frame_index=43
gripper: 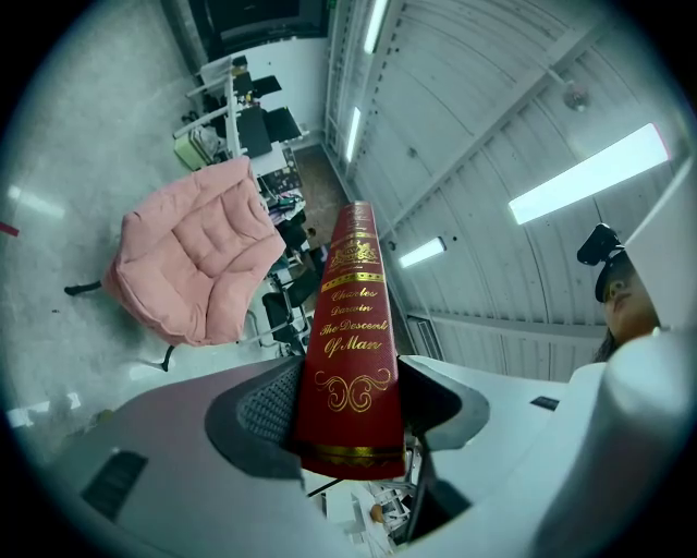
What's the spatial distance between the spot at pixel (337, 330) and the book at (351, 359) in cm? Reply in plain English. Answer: The Euclidean distance from the spot at pixel (337, 330) to the book at (351, 359) measures 1.9cm.
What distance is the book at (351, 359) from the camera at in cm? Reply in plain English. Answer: From the lens, the book at (351, 359) is about 7.7cm away.
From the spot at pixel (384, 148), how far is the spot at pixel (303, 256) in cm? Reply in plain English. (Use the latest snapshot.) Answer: The distance separating the spot at pixel (384, 148) and the spot at pixel (303, 256) is roughly 270.4cm.
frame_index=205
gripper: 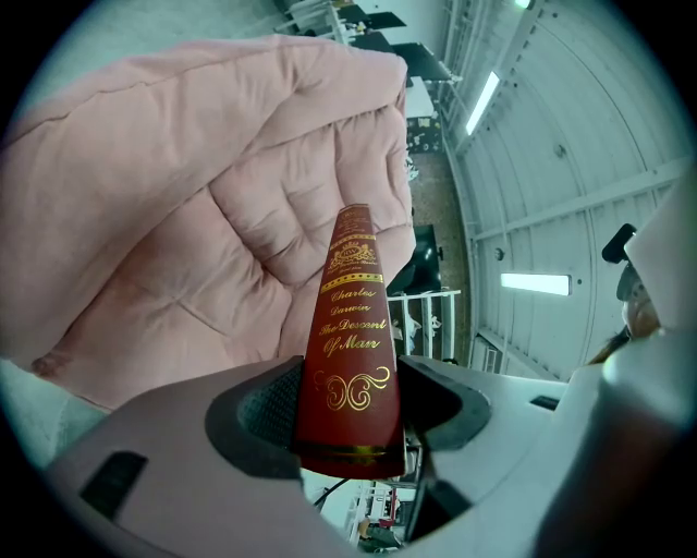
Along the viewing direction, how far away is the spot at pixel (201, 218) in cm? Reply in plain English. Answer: The range from the camera to the spot at pixel (201, 218) is 21.2cm.
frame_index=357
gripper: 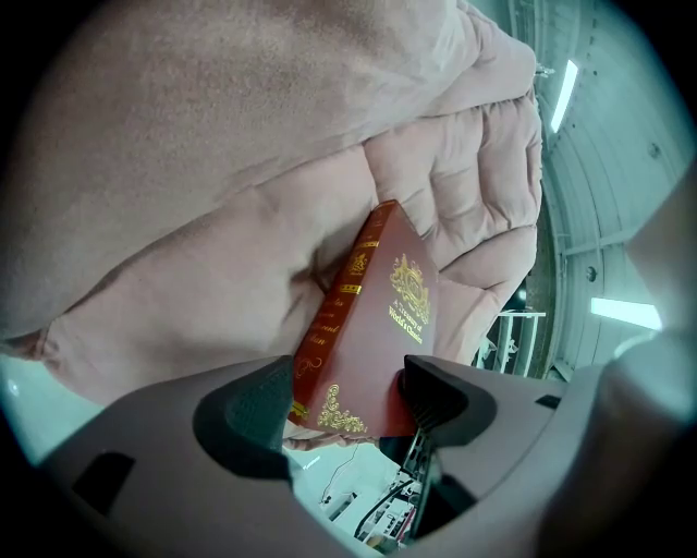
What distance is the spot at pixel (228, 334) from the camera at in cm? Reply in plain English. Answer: The camera's distance to the spot at pixel (228, 334) comes out to 7.6cm.
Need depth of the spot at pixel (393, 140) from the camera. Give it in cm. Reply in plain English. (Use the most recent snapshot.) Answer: The estimated depth of the spot at pixel (393, 140) from the camera is 21.3cm.
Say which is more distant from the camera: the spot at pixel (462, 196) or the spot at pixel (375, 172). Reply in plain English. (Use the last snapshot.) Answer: For the spot at pixel (462, 196) versus the spot at pixel (375, 172), the deeper object is the spot at pixel (462, 196).
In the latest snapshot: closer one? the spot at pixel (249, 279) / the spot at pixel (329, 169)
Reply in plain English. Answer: Of the spot at pixel (329, 169) and the spot at pixel (249, 279), the one nearer the lens is the spot at pixel (249, 279).
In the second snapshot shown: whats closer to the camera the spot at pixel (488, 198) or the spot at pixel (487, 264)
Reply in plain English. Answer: Of the spot at pixel (488, 198) and the spot at pixel (487, 264), the lower depth value goes to the spot at pixel (488, 198).
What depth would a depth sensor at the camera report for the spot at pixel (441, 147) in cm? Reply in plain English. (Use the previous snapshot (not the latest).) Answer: The scene depth at the spot at pixel (441, 147) is 72.1cm.
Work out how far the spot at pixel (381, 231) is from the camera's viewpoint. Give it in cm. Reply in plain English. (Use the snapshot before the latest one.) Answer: The z-distance from the camera to the spot at pixel (381, 231) is 53.6cm.
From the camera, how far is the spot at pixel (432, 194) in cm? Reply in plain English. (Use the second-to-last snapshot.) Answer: Relative to the camera, the spot at pixel (432, 194) sits at a depth of 294.8cm.
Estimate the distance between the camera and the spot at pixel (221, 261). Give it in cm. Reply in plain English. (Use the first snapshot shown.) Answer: Along the camera's viewing axis, the spot at pixel (221, 261) is 75.1cm out.
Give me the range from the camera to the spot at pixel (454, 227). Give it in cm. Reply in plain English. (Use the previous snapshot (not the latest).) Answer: Looking through the camera, the spot at pixel (454, 227) is about 295.2cm away.
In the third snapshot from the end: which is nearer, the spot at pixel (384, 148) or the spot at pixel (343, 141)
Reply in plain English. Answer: Out of the spot at pixel (384, 148) and the spot at pixel (343, 141), closest to the camera is the spot at pixel (384, 148).
